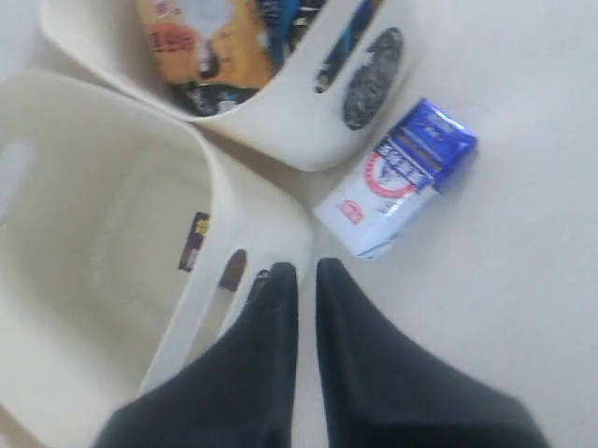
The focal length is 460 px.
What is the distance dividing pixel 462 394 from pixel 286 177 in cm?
31.5

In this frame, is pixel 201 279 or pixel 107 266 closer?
pixel 201 279

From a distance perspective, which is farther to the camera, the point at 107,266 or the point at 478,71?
the point at 107,266

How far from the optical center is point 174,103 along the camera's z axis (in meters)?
0.342

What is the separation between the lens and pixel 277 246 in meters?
0.286

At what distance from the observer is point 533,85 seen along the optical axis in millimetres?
307

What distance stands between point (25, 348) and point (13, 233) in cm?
11.4

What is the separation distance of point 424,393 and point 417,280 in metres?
0.254

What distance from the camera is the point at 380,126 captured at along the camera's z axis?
13.60 inches

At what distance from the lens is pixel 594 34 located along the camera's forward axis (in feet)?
0.976

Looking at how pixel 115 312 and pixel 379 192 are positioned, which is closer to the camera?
pixel 379 192

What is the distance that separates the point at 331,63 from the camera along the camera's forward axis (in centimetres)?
24.8

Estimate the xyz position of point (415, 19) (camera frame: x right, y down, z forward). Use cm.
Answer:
(7.8, -12.2, 30.7)

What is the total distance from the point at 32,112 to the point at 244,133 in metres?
0.189

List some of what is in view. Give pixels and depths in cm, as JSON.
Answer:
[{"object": "square-marked bin", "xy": [265, 218], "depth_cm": 26.8}]

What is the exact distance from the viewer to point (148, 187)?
44.0 centimetres

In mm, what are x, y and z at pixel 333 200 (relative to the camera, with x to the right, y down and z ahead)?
(23, -2, 298)

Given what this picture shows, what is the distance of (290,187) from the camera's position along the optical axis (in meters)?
0.370
